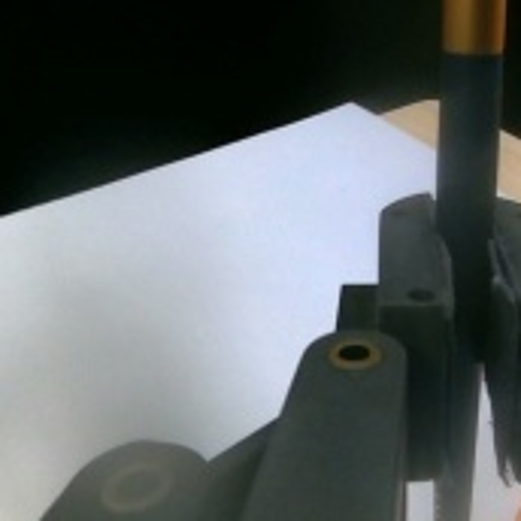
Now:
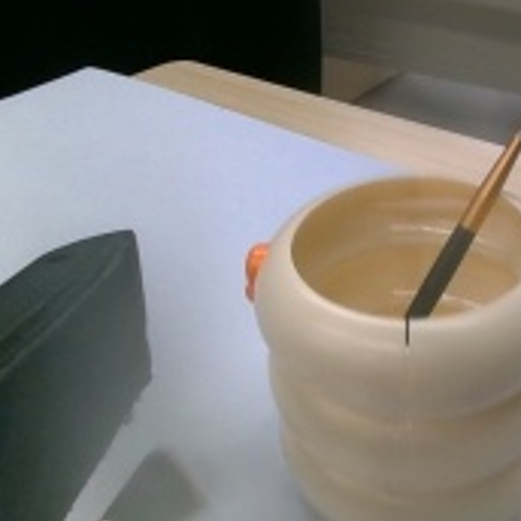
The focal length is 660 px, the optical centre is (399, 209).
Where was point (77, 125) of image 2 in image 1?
[334, 173]
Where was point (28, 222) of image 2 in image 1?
[282, 283]
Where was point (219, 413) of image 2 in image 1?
out of view
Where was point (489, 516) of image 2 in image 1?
out of view
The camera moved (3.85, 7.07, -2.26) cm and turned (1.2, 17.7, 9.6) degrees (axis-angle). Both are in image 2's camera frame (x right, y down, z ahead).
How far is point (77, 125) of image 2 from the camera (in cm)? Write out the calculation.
Same point in image 1: (334, 173)
Lens distortion: small
With the camera's turn undone = (334, 173) rotated by (-1.2, -17.7, -9.6) degrees = (111, 215)
Disparity in y = 215 - 125 = 90 px
Pixels from centre = 215 - 209 = 6 px
Depth = (focal length × move down - pixels from centre × move ahead) / disparity = (660 × 7.07 - 6 × (-2.26)) / 90 = (4666.2 - (-13.56)) / 90 = 4679.76 / 90 = 52.0 cm
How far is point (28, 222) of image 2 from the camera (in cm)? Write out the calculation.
Same point in image 1: (282, 283)
Lens distortion: small
With the camera's turn undone = (282, 283) rotated by (-1.2, -17.7, -9.6) degrees = (70, 345)
Disparity in y = 345 - 222 = 123 px
Pixels from centre = 345 - 209 = 136 px
Depth = (focal length × move down - pixels from centre × move ahead) / disparity = (660 × 7.07 - 136 × (-2.26)) / 123 = (4666.2 - (-307.36)) / 123 = 4973.56 / 123 = 40.4 cm
